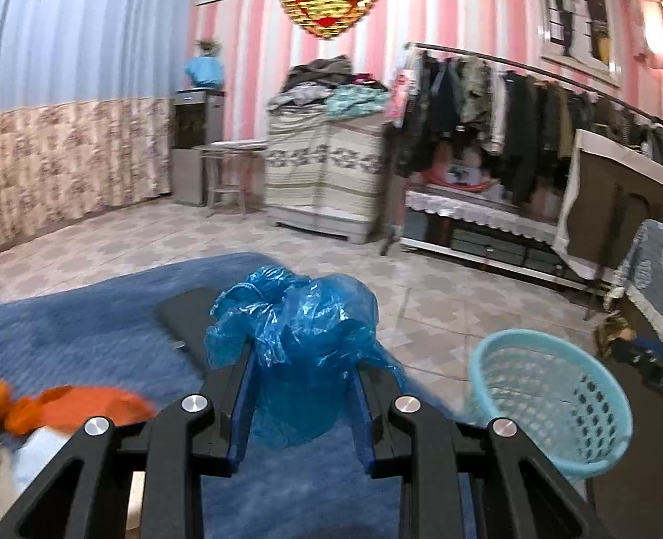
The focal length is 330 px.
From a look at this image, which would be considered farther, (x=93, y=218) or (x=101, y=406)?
(x=93, y=218)

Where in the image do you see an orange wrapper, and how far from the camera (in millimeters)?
(51, 405), 189 millimeters

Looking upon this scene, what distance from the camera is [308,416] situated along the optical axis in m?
0.104

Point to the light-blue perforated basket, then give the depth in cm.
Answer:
(549, 397), 40.6 cm

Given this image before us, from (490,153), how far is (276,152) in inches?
54.52

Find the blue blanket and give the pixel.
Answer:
[88, 328]

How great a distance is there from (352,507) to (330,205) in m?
2.000

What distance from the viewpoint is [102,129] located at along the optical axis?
1.934 metres

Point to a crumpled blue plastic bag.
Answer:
[300, 344]

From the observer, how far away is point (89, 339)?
11.31 inches

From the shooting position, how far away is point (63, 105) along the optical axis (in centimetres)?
153.2

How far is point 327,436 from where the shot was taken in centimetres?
24.5

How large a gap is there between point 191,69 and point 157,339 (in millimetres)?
2818

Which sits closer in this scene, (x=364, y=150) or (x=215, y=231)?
(x=364, y=150)

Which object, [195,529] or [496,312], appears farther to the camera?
[496,312]

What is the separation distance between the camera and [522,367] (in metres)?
0.424

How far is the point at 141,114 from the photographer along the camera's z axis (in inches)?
87.25

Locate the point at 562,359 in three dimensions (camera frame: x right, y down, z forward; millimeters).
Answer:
(356, 136, 394)

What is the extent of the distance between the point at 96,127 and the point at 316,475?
9.049 feet

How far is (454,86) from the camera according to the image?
5.190ft

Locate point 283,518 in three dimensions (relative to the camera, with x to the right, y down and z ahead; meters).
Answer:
(-0.028, 0.170, 0.174)
